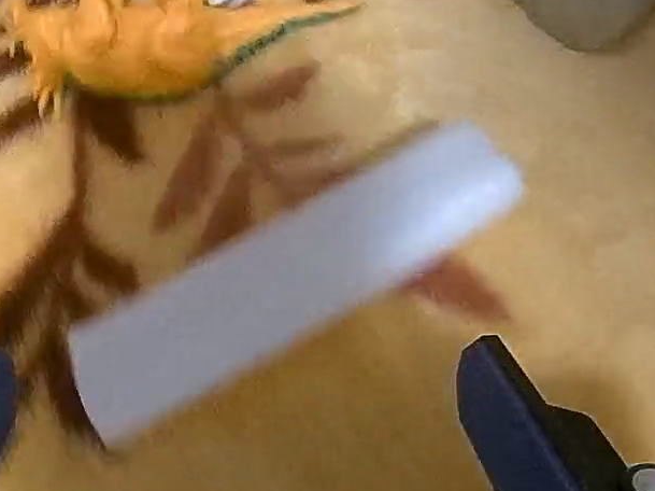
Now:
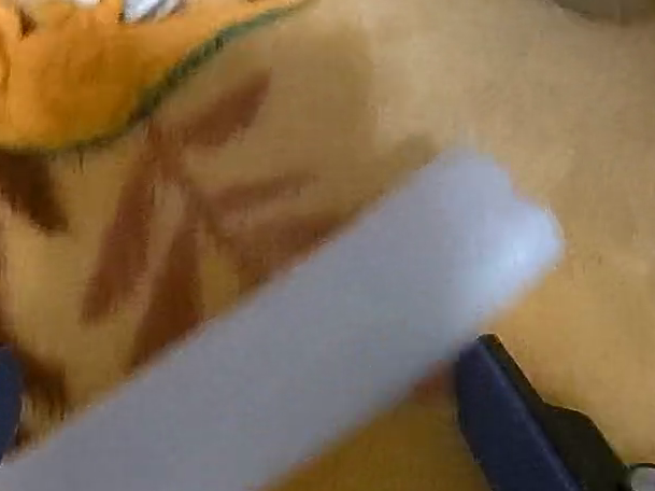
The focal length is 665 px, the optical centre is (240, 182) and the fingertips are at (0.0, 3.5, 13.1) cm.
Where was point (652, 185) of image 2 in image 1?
[599, 174]
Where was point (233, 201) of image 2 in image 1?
[282, 152]
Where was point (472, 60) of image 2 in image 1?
[474, 69]
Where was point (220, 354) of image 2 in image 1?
[258, 256]
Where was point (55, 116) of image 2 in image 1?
[147, 72]
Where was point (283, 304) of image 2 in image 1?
[310, 222]
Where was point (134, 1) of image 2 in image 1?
out of view
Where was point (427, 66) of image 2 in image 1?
[439, 69]
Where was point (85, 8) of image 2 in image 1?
out of view
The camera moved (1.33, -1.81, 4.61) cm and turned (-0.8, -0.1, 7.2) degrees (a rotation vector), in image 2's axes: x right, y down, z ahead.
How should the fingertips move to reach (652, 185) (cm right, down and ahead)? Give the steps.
Match in image 1: (599, 174)
Lens distortion: too large to triangulate
Depth by eye ~ 11.1 cm
Right of the camera ~ 8.0 cm
Down from the camera ~ 0.1 cm
From the fingertips = (right, down, depth) - fingertips = (8.0, 0.1, 11.1) - (0.0, 3.5, 13.1) = (8.0, -3.4, -2.0) cm
Would closing now pinch that exact spot? no
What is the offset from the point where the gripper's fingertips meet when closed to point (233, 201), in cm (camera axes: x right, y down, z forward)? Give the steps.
Match in image 1: (282, 152)
Lens distortion: small
With the camera's turn undone = (282, 152) rotated by (0.8, 0.1, -7.2) degrees = (279, 138)
Disparity in y = 138 - 201 = -63 px
Pixels from centre = 138 - 182 = -44 px
Depth = (focal length * move down - pixels from centre * move ahead) / disparity = (665 * (-1.81) - (-44) * 4.61) / (-63) = (-1203.65 - (-202.84)) / (-63) = -1000.81 / (-63) = 15.9 cm
Right of the camera = (x - centre x) * depth / focal length = (233 - 240) * 15.9 / 665 = -0.2 cm
Down from the camera = (y - centre y) * depth / focal length = (201 - 182) * 15.9 / 665 = 0.5 cm
From the fingertips = (right, down, depth) - fingertips = (-0.2, 0.5, 15.9) - (0.0, 3.5, 13.1) = (-0.2, -3.0, 2.8) cm
Would closing now pinch that exact spot? no
